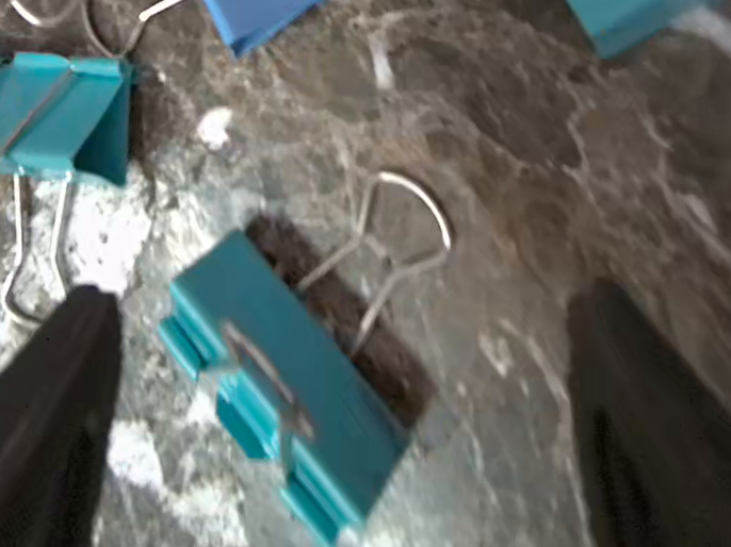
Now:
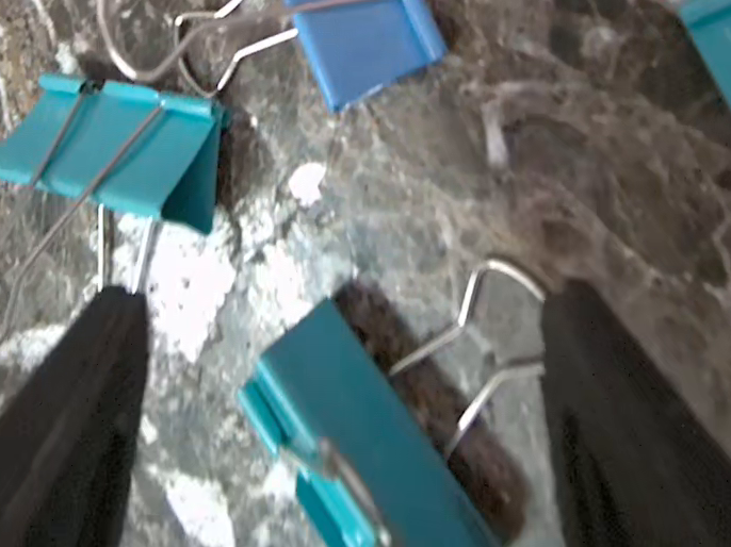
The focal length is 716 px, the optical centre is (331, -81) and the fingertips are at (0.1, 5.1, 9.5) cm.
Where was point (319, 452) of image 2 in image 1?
[236, 365]
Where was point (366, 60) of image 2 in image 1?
[259, 1]
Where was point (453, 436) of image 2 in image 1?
[357, 337]
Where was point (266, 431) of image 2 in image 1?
[186, 360]
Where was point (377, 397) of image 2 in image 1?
[289, 312]
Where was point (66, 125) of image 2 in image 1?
out of view
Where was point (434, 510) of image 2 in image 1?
[344, 403]
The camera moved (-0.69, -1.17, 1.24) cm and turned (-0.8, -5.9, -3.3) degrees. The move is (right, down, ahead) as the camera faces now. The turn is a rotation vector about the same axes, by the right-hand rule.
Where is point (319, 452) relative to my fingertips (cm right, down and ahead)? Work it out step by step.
Same point in image 1: (236, 365)
Lens distortion: small
With the camera's turn undone = (236, 365) rotated by (0.8, 5.9, 3.3) degrees = (286, 343)
Shift in y = 343 - 452 = -109 px
Pixels from centre = 343 - (-81) = 424 px
Depth = (focal length * move down - pixels from centre * move ahead) / shift = (716 * (-1.17) - 424 * 1.24) / (-109) = (-837.72 - 525.76) / (-109) = -1363.48 / (-109) = 12.5 cm
Right of the camera: about -0.2 cm
Down from the camera: about 8.7 cm
Offset = (right, down, depth) - fingertips = (-0.2, 8.7, 12.5) - (0.1, 5.1, 9.5) = (-0.3, 3.6, 3.0) cm
Between the fingers? no
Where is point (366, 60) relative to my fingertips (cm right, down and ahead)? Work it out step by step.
Same point in image 1: (259, 1)
Lens distortion: small
With the camera's turn undone = (259, 1) rotated by (0.8, 5.9, 3.3) degrees = (329, -12)
Shift in y = -12 - 60 = -72 px
Pixels from centre = -12 - (-81) = 69 px
Depth = (focal length * move down - pixels from centre * move ahead) / shift = (716 * (-1.17) - 69 * 1.24) / (-72) = (-837.72 - 85.56) / (-72) = -923.28 / (-72) = 12.8 cm
Right of the camera: about 0.6 cm
Down from the camera: about 2.3 cm
Offset = (right, down, depth) - fingertips = (0.6, 2.3, 12.8) - (0.1, 5.1, 9.5) = (0.5, -2.8, 3.3) cm
Between the fingers? no
